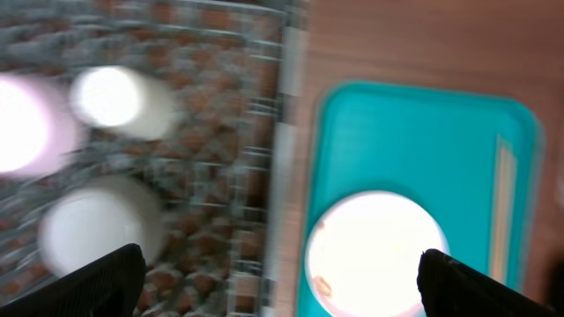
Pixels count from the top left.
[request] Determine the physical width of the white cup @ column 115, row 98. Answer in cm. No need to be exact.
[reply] About 6 centimeters, judging by the image.
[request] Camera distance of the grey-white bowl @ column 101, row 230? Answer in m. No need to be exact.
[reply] Close to 0.28 meters.
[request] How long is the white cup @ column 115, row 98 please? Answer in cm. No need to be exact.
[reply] close to 14 centimeters
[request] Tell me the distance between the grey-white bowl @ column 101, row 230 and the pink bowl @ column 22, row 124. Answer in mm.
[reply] 128 millimeters
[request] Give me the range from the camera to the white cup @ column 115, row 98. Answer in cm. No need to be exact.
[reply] Somewhere near 26 centimeters.
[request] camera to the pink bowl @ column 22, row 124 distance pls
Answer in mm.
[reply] About 276 millimeters.
